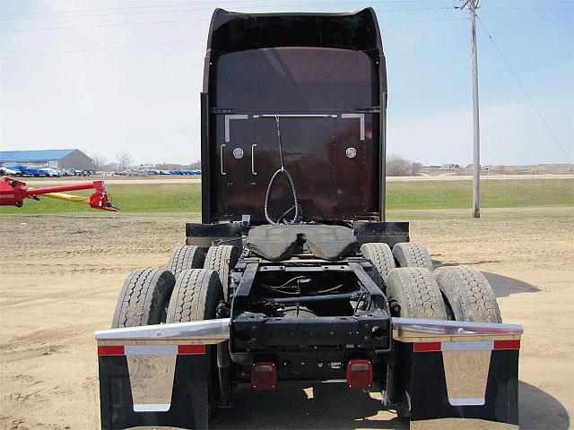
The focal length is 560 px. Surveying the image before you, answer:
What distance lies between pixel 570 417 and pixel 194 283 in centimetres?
301

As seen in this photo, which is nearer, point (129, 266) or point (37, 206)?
point (129, 266)

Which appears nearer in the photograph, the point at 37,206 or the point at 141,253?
the point at 141,253

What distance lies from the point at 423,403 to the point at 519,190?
4249 cm

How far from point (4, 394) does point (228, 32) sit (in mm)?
4886

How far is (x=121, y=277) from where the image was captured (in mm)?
10312

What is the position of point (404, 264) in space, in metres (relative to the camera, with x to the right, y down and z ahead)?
(1.23, 0.52, 5.80)

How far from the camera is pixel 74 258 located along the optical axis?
12.6 m

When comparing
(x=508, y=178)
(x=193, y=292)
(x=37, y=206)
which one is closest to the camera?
(x=193, y=292)

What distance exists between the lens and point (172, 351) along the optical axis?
350cm

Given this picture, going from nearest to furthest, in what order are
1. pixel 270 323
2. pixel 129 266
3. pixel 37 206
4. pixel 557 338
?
1. pixel 270 323
2. pixel 557 338
3. pixel 129 266
4. pixel 37 206

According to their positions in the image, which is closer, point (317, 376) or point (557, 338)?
point (317, 376)

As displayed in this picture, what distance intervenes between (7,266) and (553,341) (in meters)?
10.1

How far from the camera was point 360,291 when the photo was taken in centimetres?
390

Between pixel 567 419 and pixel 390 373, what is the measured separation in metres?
1.50

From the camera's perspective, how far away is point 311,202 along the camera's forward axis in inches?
289

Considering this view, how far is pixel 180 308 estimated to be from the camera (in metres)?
3.82

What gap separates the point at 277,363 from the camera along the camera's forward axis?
3.53 m

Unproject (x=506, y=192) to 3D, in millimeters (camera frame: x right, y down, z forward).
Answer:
(16350, -1705, 41562)

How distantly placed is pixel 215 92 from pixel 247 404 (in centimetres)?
412

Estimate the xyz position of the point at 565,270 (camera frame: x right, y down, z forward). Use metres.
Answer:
(5.36, 1.06, 10.73)

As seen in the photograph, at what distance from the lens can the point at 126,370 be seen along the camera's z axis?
3.50 metres

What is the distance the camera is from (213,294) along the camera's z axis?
3.96 meters
